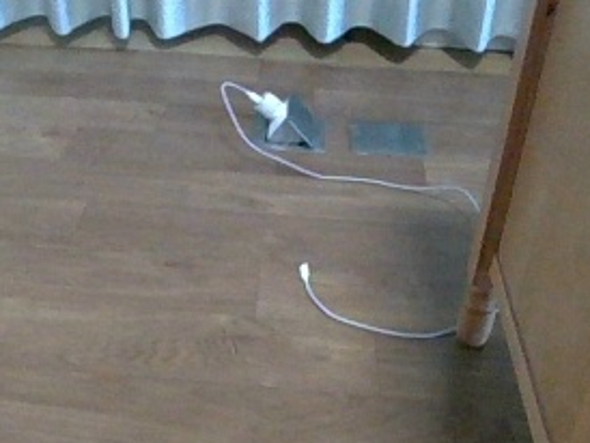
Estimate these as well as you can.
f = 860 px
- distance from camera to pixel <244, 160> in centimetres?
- 140 cm
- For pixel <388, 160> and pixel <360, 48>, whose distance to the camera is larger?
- pixel <360, 48>
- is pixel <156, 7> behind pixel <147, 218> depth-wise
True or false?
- true
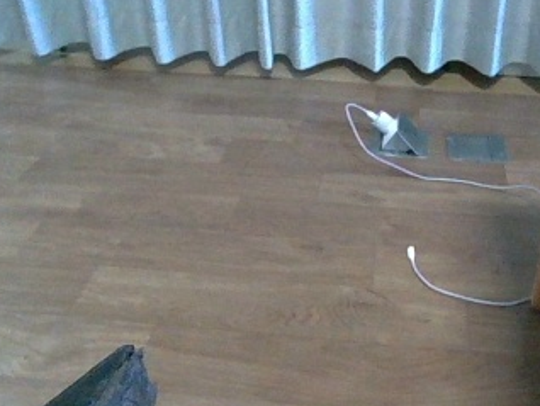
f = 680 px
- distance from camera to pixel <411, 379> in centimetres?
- 85 cm
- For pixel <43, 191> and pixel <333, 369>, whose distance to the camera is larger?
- pixel <43, 191>
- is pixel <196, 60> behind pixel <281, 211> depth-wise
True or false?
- true
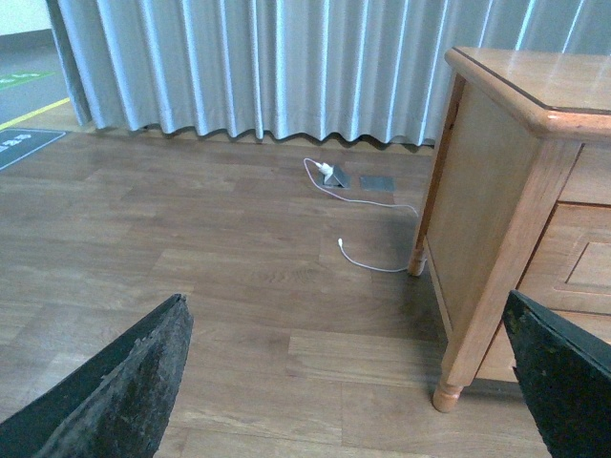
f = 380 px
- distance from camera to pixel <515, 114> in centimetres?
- 40 cm
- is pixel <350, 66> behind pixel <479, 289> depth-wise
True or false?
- true
